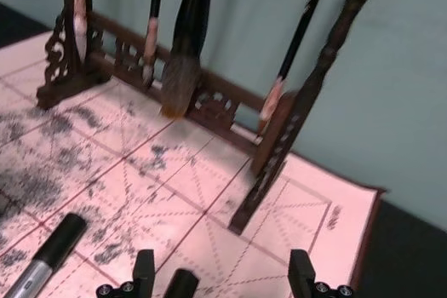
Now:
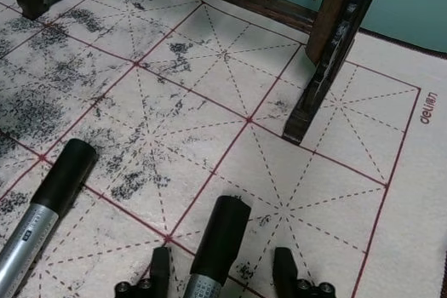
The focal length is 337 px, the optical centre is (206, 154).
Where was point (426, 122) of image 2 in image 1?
[332, 228]
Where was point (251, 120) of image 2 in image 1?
[206, 213]
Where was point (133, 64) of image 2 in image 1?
[121, 158]
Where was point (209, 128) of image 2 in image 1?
[174, 216]
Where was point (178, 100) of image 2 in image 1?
[153, 191]
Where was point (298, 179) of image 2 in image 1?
[236, 261]
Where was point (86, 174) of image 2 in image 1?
[76, 241]
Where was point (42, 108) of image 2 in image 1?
[46, 184]
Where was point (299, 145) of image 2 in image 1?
[239, 235]
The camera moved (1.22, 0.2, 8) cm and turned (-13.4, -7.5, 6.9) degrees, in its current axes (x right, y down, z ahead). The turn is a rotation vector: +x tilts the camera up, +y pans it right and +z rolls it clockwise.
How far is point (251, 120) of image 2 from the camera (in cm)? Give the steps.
In image 1: (206, 213)
Lens distortion: small
Without the rotation = (206, 213) rotated by (13.4, 7.5, -6.9) degrees = (253, 131)
Shift in y = 131 - 120 = 11 px
Pixels from centre = 131 - 154 = -23 px
Depth = (focal length × move down - pixels from centre × move ahead) / shift = (337 × 0.2 - (-23) × 8) / 11 = (67.4 - (-184)) / 11 = 251.4 / 11 = 22.9 cm
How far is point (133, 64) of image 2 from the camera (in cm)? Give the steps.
In image 1: (121, 158)
Lens distortion: small
Without the rotation = (121, 158) rotated by (13.4, 7.5, -6.9) degrees = (162, 87)
Shift in x = 162 - 133 = 29 px
Pixels from centre = 162 - 206 = -44 px
Depth = (focal length × move right - pixels from centre × move ahead) / shift = (337 × 1.22 - (-44) × 8) / 29 = (411.14 - (-352)) / 29 = 763.14 / 29 = 26.3 cm
